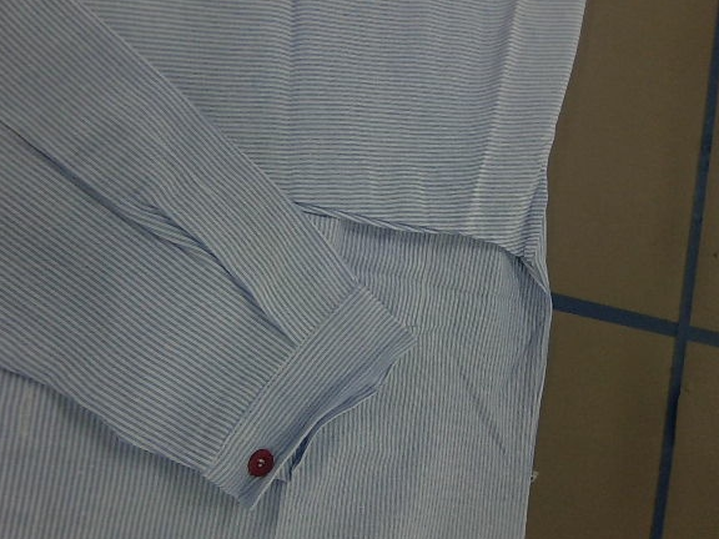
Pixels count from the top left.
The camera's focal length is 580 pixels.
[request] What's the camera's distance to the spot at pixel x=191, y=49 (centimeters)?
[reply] The depth is 28.2 cm.
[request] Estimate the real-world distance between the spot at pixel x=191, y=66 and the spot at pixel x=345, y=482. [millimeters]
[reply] It comes to 221 mm.
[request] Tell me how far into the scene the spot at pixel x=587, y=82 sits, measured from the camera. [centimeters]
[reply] Depth: 36.5 cm.
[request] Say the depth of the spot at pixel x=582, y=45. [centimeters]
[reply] About 36.5 cm from the camera.
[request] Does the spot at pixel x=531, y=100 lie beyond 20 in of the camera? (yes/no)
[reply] No.
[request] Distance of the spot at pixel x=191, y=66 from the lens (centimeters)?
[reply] 28.1 cm or so.
